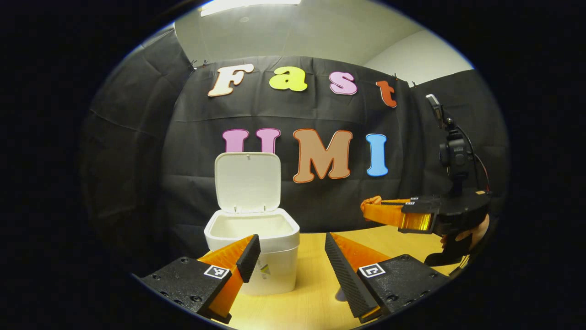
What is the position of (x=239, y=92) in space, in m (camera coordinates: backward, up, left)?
(-0.704, 0.492, 0.312)

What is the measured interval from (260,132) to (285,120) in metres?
0.150

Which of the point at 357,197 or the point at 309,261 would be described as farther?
the point at 357,197

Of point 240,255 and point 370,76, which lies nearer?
point 240,255

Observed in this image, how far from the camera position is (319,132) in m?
0.725

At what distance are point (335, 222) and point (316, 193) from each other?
0.807 feet

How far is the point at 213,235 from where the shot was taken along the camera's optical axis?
233 millimetres

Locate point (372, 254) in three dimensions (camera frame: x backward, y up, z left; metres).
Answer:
(-0.083, -0.080, -0.064)

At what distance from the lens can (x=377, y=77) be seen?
2.341 ft

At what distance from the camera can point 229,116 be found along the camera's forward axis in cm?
70.2

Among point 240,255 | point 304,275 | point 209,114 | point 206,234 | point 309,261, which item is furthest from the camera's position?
point 209,114

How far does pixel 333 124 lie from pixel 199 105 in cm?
81.4

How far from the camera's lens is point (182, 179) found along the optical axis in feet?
2.143

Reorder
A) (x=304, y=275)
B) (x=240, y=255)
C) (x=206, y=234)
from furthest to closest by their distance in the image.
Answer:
(x=304, y=275), (x=206, y=234), (x=240, y=255)

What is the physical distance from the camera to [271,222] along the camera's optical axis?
0.404m

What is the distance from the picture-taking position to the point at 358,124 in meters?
0.732

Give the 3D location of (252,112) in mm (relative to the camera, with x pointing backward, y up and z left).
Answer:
(-710, 332, 218)

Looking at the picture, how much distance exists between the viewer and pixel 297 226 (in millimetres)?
293

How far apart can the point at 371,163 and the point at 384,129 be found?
0.262m

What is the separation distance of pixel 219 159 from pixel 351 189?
26.94 inches

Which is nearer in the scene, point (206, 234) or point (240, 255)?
point (240, 255)

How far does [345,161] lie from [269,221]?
53.5cm

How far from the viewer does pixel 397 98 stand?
2.329 feet
